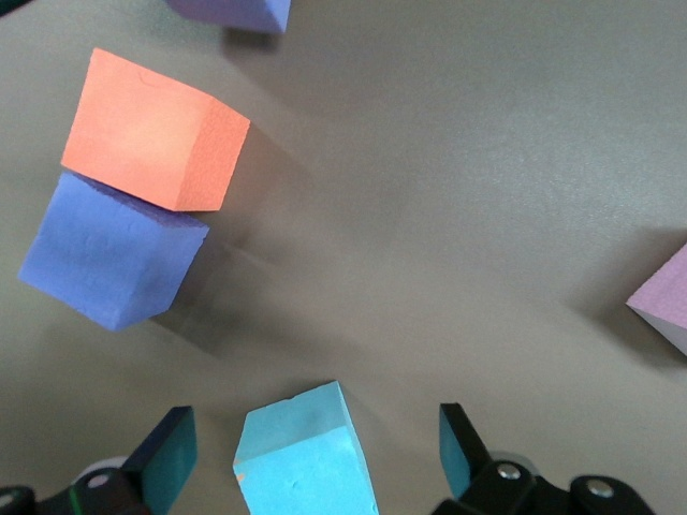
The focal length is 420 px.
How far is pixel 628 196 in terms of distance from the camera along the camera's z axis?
9.21 inches

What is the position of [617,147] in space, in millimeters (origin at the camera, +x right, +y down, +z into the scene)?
(153, -63, 231)

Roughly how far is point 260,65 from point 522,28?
0.149m

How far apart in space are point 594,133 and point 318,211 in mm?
163

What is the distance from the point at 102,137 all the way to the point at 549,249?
244 millimetres

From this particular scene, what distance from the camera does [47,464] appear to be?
0.934 ft

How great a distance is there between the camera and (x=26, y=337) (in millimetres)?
276

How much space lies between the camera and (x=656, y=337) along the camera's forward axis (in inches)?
9.52

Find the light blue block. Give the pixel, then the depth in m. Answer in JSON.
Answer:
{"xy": [305, 455], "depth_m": 0.206}

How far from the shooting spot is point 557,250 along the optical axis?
0.241 meters

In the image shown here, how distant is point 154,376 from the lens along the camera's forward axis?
271 millimetres

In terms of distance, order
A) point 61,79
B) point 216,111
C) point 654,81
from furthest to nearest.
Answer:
1. point 61,79
2. point 654,81
3. point 216,111

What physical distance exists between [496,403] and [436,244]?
106mm

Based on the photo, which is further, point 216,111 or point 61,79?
point 61,79

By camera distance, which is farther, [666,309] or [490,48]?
[490,48]

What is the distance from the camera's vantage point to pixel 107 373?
0.273m

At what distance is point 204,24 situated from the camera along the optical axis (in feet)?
0.791

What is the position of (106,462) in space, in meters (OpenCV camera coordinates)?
(-0.163, 0.139, 0.279)
